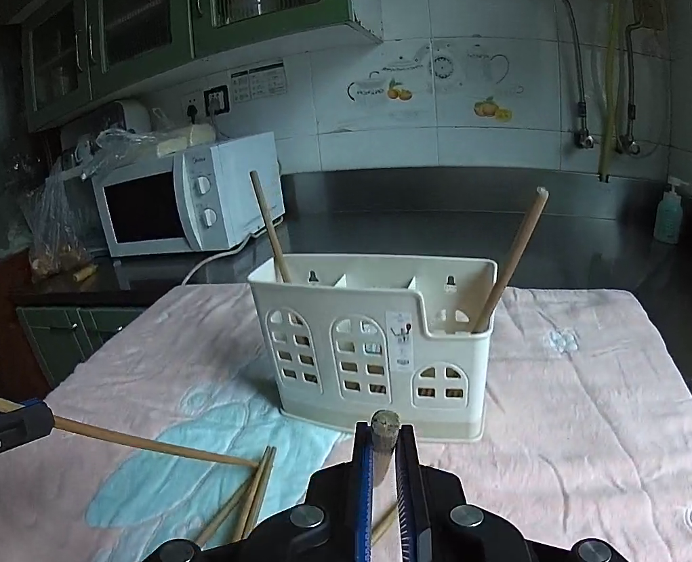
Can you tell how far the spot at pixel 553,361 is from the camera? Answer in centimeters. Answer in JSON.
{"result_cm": 40.7}
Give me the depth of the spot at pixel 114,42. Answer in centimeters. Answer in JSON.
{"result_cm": 84.0}
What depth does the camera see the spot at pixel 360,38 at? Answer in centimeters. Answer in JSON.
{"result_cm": 88.8}
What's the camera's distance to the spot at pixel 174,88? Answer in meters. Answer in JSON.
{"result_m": 1.165}
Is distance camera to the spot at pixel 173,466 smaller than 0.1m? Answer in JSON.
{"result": false}
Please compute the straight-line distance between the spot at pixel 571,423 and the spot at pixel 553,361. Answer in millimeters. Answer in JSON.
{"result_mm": 100}
